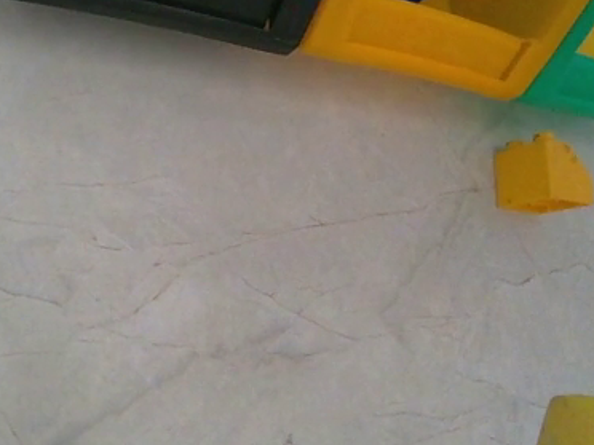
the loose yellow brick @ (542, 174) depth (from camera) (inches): 12.1
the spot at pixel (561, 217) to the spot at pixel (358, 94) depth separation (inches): 2.5
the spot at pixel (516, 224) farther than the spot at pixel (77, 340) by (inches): 5.1
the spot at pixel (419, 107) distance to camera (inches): 12.3
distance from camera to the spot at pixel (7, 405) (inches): 7.6
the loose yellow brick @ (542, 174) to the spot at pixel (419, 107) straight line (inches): 2.5
